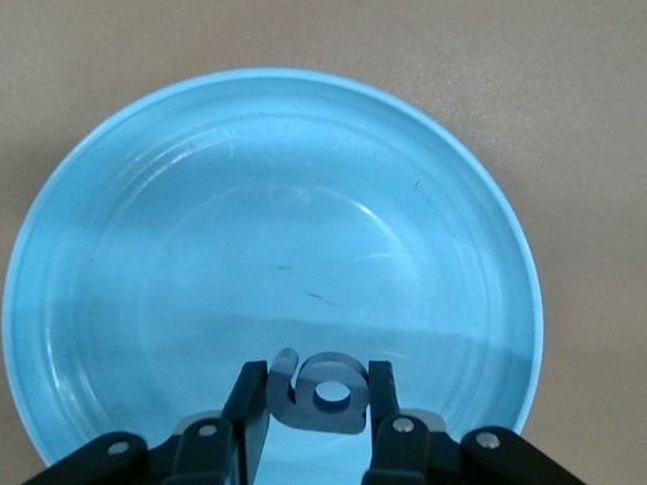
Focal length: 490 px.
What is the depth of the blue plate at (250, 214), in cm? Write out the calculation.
Physical size ≈ 18.4 cm
Edges: (7, 275), (526, 242)
Size in the image = √((526 - 7)² + (275 - 242)²) = 520 px
Distance = focal length × physical size / size in the image = 490 × 18.4 / 520 = 17.3 cm
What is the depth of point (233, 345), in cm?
19.5
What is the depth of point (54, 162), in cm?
19.0
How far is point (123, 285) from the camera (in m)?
0.19
